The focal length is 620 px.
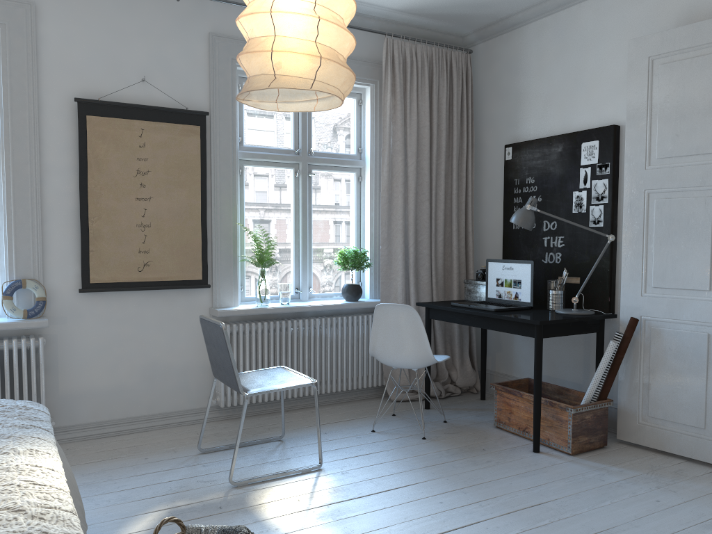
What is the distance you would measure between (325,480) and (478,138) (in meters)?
3.02

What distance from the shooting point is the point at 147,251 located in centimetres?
383

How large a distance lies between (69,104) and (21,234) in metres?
0.81

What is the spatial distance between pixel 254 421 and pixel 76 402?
110cm

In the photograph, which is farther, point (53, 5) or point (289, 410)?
point (289, 410)

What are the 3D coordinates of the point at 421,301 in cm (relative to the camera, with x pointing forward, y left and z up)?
(463, -49, -17)

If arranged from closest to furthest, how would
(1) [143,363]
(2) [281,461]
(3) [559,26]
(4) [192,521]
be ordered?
(4) [192,521]
(2) [281,461]
(1) [143,363]
(3) [559,26]

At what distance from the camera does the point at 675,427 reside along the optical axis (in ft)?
11.2

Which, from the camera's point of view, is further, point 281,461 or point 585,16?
point 585,16

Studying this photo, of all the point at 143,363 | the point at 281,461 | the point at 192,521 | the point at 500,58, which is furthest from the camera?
the point at 500,58

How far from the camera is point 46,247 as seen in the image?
3579 mm

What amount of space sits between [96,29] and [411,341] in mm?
2633

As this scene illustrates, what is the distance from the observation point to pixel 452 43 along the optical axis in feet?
16.1

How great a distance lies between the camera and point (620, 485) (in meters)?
3.03

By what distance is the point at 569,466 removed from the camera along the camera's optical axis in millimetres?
3286

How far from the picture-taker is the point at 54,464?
1745 mm

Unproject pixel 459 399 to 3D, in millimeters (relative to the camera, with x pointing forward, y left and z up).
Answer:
(4663, -781, -916)

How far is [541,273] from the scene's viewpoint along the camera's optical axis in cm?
430

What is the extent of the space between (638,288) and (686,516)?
4.28ft

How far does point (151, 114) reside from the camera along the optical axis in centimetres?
378

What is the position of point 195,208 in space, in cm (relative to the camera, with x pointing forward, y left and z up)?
(396, 103, 45)

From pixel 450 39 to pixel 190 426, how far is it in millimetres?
3477
